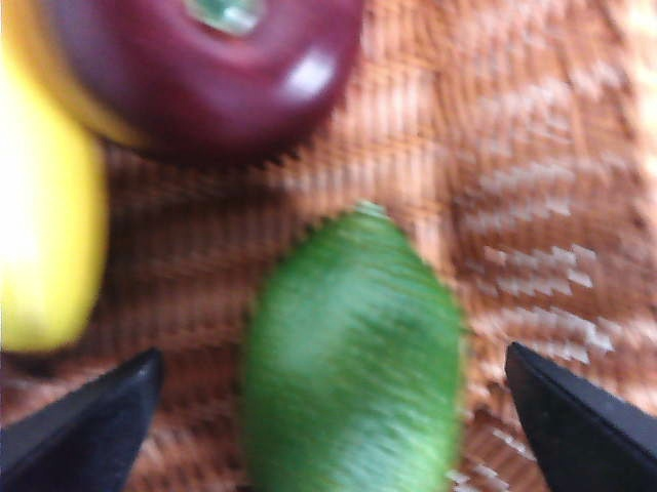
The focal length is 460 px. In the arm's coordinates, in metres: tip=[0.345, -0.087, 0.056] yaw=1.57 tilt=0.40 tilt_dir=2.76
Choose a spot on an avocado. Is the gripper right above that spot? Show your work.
Avocado: at (354, 353)
Where the gripper would land: (339, 358)
Error right in the picture ~ -0.001 m
Error up in the picture ~ 0.006 m
Picture right, in the arm's axes = (cos(yaw), sin(yaw)) = (cos(1.57), sin(1.57)) = (0.001, 1.000)
Picture up, in the arm's axes = (-sin(yaw), cos(yaw)) = (-1.000, 0.001)
Move = error right * picture right + error up * picture up = -0.001 * (0.001, 1.000) + 0.006 * (-1.000, 0.001) = (-0.006, -0.001) m
Target = tip + move = (0.345, -0.087) + (-0.006, -0.001) = (0.339, -0.088) m
Distance to move = sqrt((-0.006)**2 + (-0.001)**2) = 0.006 m
Lined up (within 0.02 m)? 0.006 < 0.02, so yes
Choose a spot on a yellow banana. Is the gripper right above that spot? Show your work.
Yellow banana: at (46, 235)
Where the gripper would land: (339, 358)
Error right in the picture ~ -0.065 m
Error up in the picture ~ 0.033 m
Picture right, in the arm's axes = (cos(yaw), sin(yaw)) = (cos(1.57), sin(1.57)) = (0.001, 1.000)
Picture up, in the arm's axes = (-sin(yaw), cos(yaw)) = (-1.000, 0.001)
Move = error right * picture right + error up * picture up = -0.065 * (0.001, 1.000) + 0.033 * (-1.000, 0.001) = (-0.033, -0.065) m
Target = tip + move = (0.345, -0.087) + (-0.033, -0.065) = (0.312, -0.152) m
Distance to move = sqrt((-0.033)**2 + (-0.065)**2) = 0.073 m
Lined up (within 0.02 m)? 0.073 >= 0.02, so no
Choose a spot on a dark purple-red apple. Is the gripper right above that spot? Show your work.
Dark purple-red apple: at (205, 72)
Where the gripper would land: (339, 358)
Error right in the picture ~ -0.029 m
Error up in the picture ~ 0.059 m
Picture right, in the arm's axes = (cos(yaw), sin(yaw)) = (cos(1.57), sin(1.57)) = (0.001, 1.000)
Picture up, in the arm's axes = (-sin(yaw), cos(yaw)) = (-1.000, 0.001)
Move = error right * picture right + error up * picture up = -0.029 * (0.001, 1.000) + 0.059 * (-1.000, 0.001) = (-0.059, -0.029) m
Target = tip + move = (0.345, -0.087) + (-0.059, -0.029) = (0.286, -0.116) m
Distance to move = sqrt((-0.059)**2 + (-0.029)**2) = 0.066 m
Lined up (within 0.02 m)? 0.066 >= 0.02, so no
